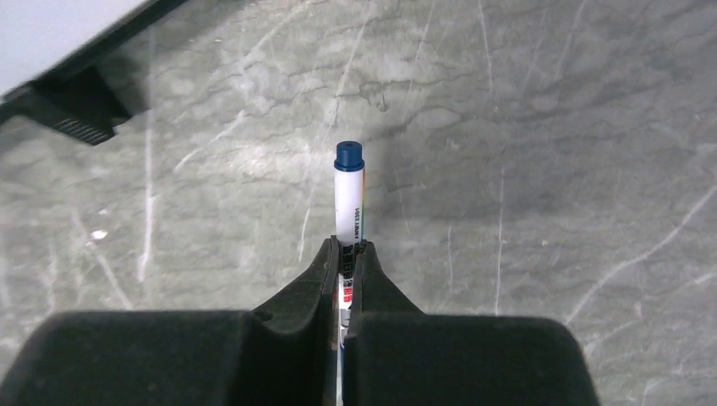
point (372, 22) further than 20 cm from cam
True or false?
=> False.
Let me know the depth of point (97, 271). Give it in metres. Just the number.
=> 0.201
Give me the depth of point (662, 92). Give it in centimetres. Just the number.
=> 13.2
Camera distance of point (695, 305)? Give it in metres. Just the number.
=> 0.175
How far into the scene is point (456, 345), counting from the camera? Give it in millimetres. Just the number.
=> 33
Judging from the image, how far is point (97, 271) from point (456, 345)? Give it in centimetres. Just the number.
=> 23.1
